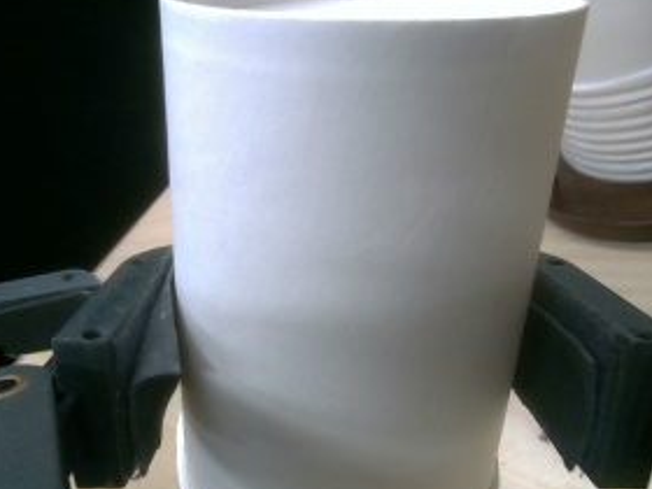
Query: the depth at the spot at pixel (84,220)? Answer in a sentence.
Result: The z-distance from the camera to the spot at pixel (84,220) is 106.1 cm.
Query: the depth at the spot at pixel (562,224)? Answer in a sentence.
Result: The z-distance from the camera to the spot at pixel (562,224) is 22.3 cm.
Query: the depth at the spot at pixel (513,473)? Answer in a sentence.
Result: The z-distance from the camera to the spot at pixel (513,473) is 16.7 cm.
